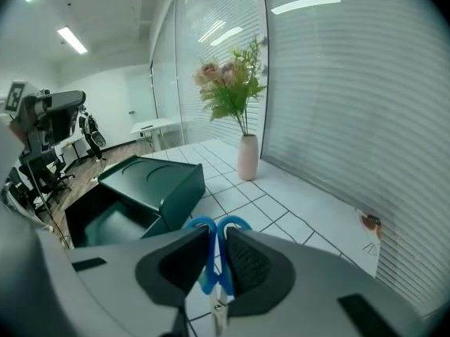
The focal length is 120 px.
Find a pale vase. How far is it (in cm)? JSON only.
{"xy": [248, 145], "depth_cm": 28.7}
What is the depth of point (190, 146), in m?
0.621
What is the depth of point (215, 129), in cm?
73.6
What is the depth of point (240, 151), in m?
0.305
